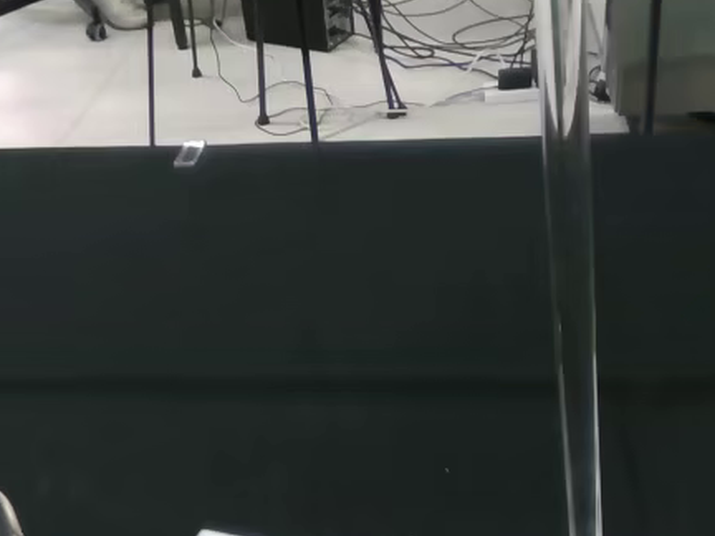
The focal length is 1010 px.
how far past point (633, 153) is point (462, 35), depth-wise
Tell me briefly.
From the camera, point (462, 35) is more distant than point (633, 153) by 218.1 centimeters.
how far past point (548, 396) is point (695, 222), depth-wise
Tell me briefly.
From the camera, point (695, 222) is more distant than point (548, 396) by 14.7 centimeters.
how far past point (533, 237) is point (356, 138), depth-wise
Tell me briefly.
From the camera, point (356, 138) is more distant than point (533, 237) by 180.2 centimeters.
Range to point (124, 363)? Tell me briefly.
The z-distance from the camera to point (124, 363) is 65.9 centimeters.
